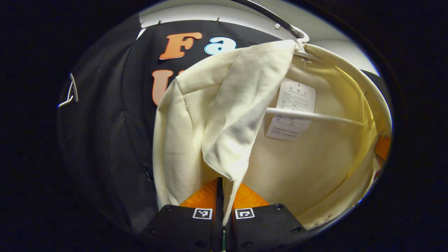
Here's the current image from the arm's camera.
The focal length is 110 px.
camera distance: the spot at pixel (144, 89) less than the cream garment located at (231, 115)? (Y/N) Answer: N
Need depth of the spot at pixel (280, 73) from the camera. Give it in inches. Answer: About 3 in.
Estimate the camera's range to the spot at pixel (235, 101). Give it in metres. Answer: Roughly 0.10 m from the viewpoint.
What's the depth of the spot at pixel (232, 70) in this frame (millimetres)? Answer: 102 mm from the camera.
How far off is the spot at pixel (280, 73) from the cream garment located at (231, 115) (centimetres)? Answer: Close to 6 cm.
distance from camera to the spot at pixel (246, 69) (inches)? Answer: Estimated at 4 in.
